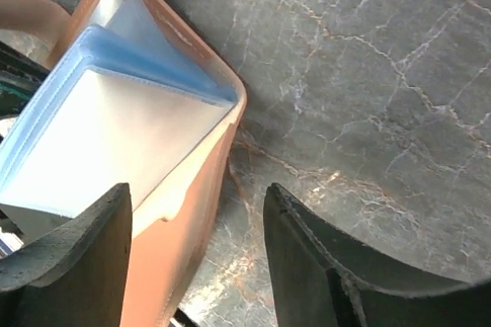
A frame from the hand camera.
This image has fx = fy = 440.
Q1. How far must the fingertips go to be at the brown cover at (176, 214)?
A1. 0.041 m.

